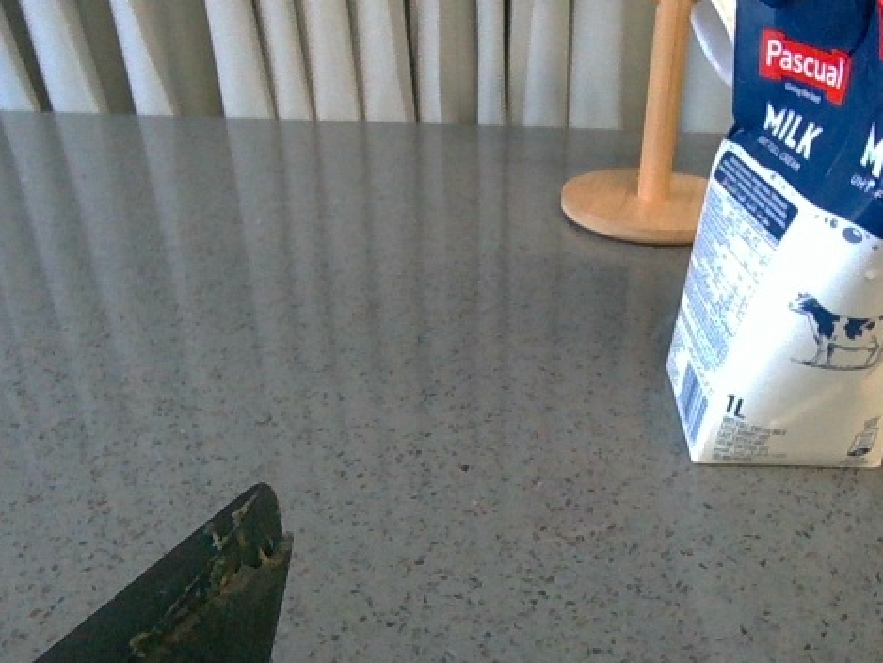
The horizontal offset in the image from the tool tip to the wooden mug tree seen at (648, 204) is eight centimetres right.
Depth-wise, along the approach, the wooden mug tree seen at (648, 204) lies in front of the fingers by forty-one centimetres.
